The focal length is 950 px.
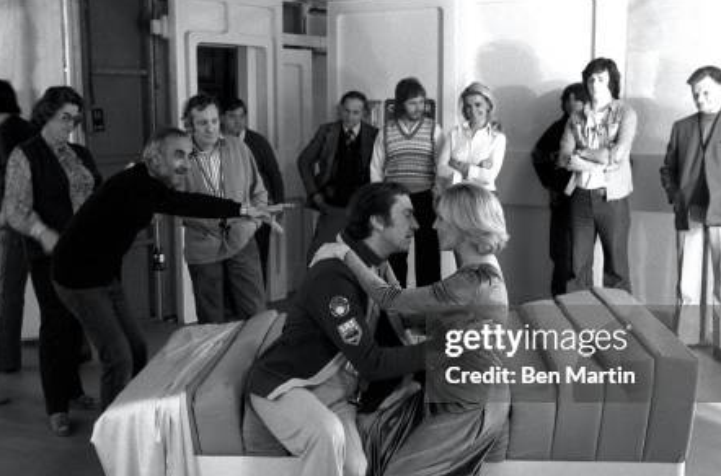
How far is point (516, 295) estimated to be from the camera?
6927mm

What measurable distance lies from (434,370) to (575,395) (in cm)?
50

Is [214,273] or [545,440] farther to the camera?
[214,273]

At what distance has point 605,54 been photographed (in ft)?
21.0

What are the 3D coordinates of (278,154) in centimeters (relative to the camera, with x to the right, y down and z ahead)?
(-65, -66, 748)

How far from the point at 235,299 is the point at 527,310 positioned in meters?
1.73

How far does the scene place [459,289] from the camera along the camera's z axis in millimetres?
3157

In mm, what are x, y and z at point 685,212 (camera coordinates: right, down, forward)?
(1973, -153, 5797)

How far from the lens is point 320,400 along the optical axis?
127 inches

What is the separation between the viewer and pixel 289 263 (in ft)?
25.6

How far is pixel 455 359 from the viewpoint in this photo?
10.2 feet

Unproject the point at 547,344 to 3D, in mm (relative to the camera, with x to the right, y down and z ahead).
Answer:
(701, 401, 3571)

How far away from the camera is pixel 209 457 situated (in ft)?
10.8

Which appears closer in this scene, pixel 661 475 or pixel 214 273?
pixel 661 475

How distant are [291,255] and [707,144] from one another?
11.4 ft

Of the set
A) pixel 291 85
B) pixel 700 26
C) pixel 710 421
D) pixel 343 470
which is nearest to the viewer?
pixel 343 470

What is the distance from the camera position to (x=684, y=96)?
20.4 ft

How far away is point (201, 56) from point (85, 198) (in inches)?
131

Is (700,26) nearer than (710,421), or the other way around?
(710,421)

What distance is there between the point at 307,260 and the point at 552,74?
225 centimetres

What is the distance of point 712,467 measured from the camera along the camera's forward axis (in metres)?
4.14

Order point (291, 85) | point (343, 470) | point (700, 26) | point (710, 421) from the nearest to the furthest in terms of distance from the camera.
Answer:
1. point (343, 470)
2. point (710, 421)
3. point (700, 26)
4. point (291, 85)

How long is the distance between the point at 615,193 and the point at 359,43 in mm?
2377
